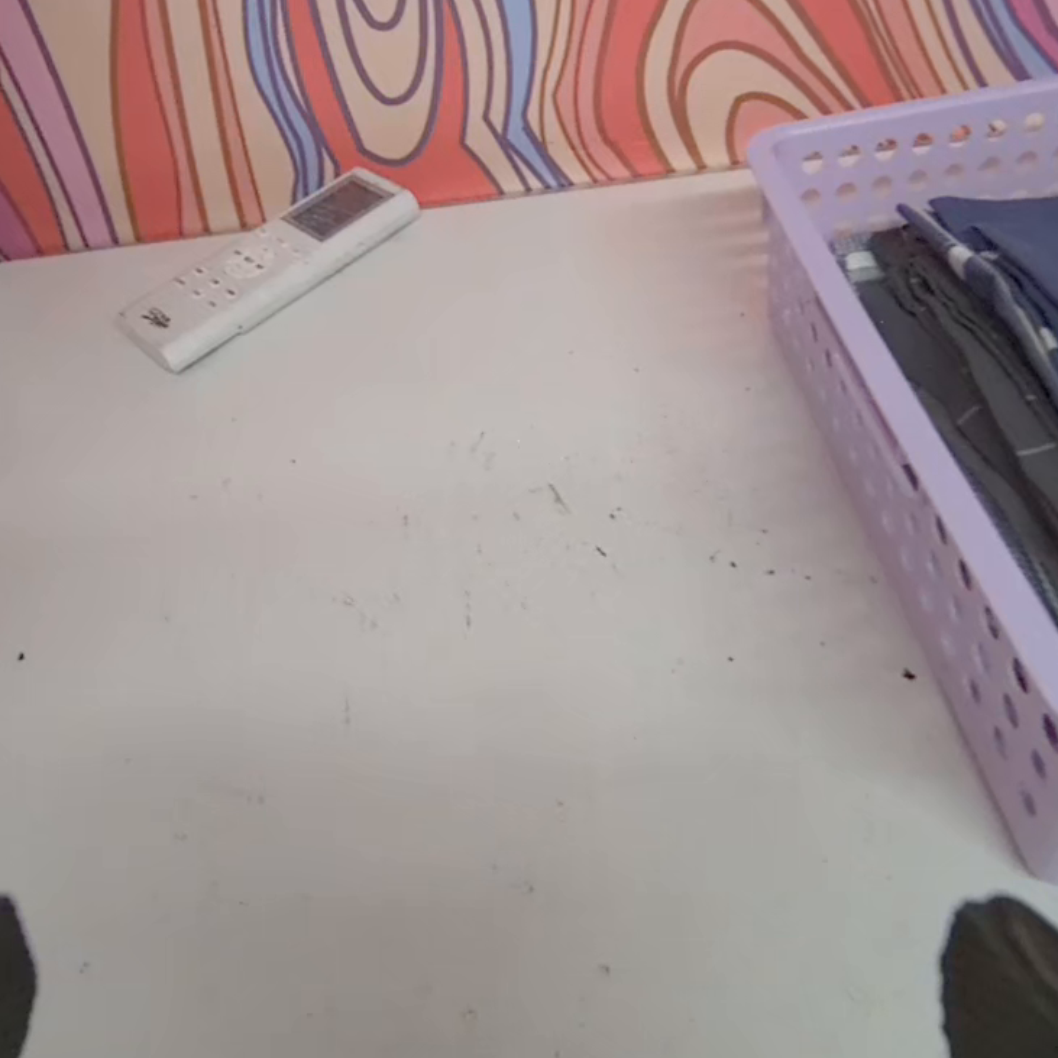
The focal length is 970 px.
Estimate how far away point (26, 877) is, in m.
0.297
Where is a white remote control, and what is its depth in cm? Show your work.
Location: (364, 209)
Endpoints: (142, 348), (394, 185)
Span in the image = sqrt((394 - 142)^2 + (348 - 185)^2) = 300 px
Real span: about 15.4 cm
Distance from the camera = focal length * real span / span in the image = 970 * 15.4 / 300 = 49.8 cm
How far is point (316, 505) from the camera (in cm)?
38.9
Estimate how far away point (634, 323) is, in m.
0.441
